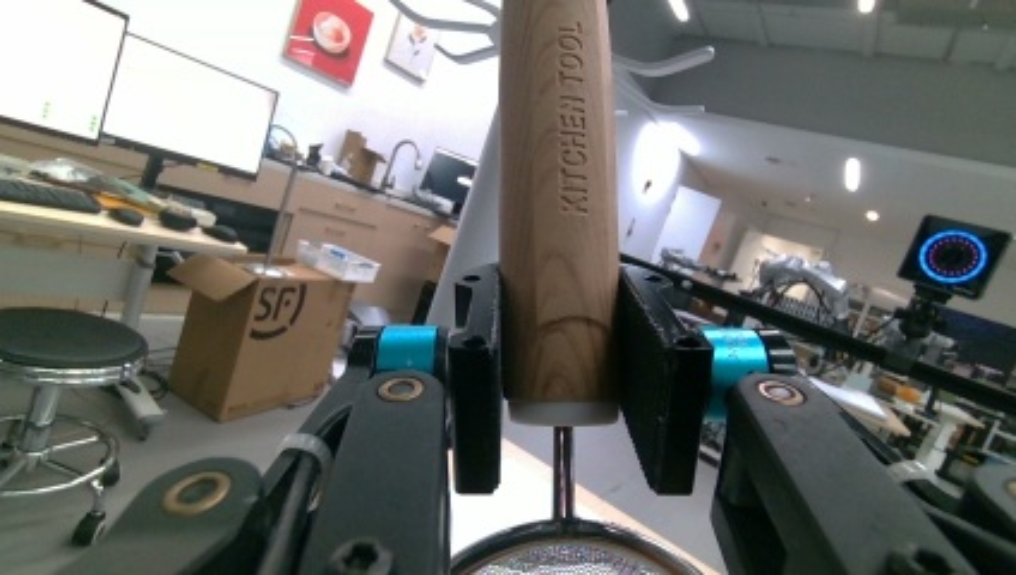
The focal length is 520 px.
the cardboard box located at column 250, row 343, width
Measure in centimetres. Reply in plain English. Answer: Looks like 54.0 centimeters.
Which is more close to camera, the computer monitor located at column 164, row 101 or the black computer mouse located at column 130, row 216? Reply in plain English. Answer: Looks like the black computer mouse.
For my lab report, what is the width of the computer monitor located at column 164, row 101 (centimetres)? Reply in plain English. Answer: Around 30.3 centimeters, I'd say.
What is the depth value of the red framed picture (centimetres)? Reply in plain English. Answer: Depth: 312.4 centimeters.
